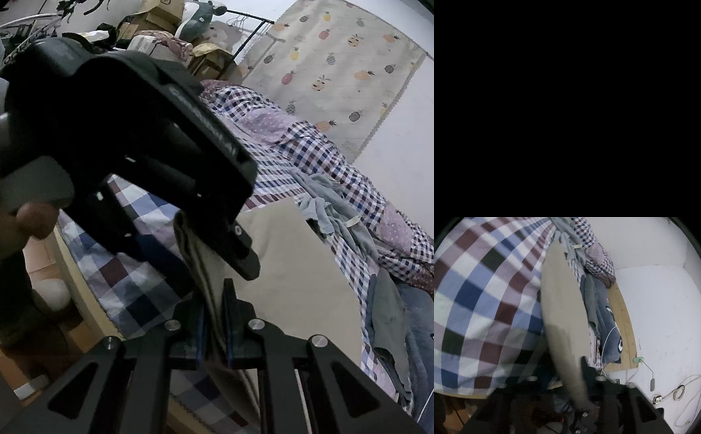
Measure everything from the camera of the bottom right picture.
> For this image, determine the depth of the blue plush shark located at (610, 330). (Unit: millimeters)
Approx. 764 mm.
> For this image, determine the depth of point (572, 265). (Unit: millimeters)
Approx. 493 mm.
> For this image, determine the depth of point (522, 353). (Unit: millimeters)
Approx. 132 mm.
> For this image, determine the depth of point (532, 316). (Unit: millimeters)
Approx. 137 mm.
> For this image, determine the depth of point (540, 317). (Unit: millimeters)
Approx. 150 mm.
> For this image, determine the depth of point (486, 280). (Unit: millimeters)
Approx. 74 mm.
